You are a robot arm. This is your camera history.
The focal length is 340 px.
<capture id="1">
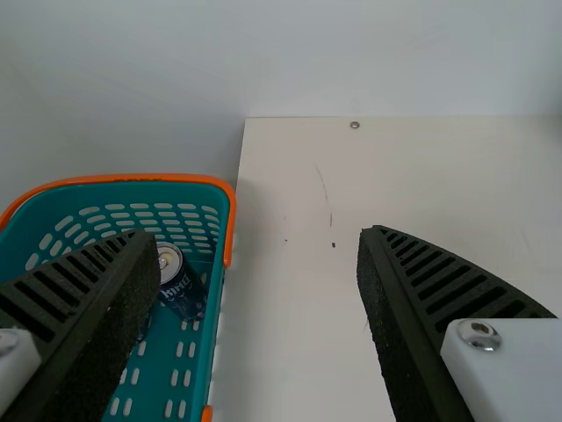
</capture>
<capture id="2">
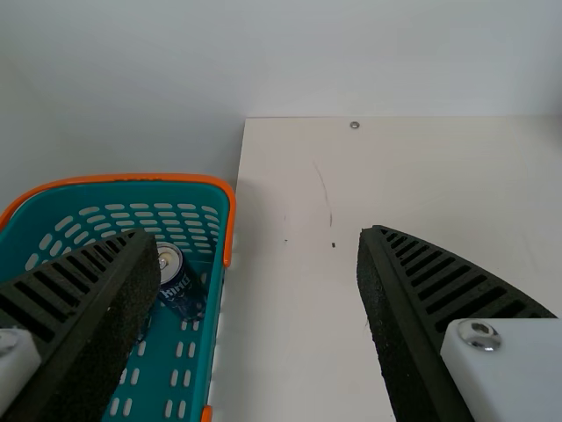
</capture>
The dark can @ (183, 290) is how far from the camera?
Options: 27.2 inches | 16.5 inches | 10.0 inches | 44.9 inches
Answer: 16.5 inches
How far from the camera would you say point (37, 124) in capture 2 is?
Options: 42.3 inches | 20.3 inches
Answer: 20.3 inches
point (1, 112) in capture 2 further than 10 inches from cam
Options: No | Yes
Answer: Yes
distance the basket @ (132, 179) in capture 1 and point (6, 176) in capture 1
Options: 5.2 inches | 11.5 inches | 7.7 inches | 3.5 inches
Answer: 7.7 inches
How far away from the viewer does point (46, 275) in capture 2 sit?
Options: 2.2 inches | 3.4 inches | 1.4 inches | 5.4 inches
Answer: 3.4 inches
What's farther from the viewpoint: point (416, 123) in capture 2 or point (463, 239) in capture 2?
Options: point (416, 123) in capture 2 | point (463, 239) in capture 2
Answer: point (416, 123) in capture 2
